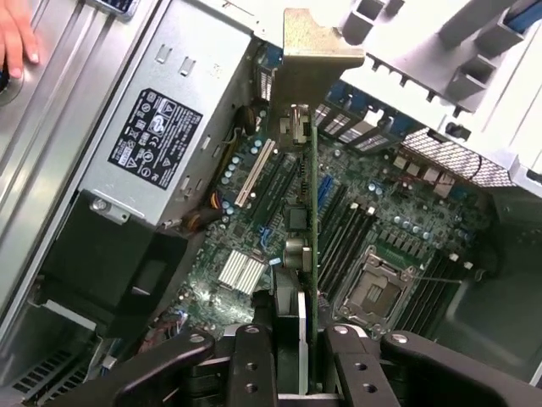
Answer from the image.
Camera distance of the spot at pixel (x=413, y=21), in cm? Digits only.
41.1

How far is the gpu seen at (x=311, y=213) from the bare CPU socket seen at (x=377, y=288), in cm? Digits only.
31.5

Estimate the distance between the camera and the gpu seen at (x=311, y=213). Use cm. Digits only.
12.7

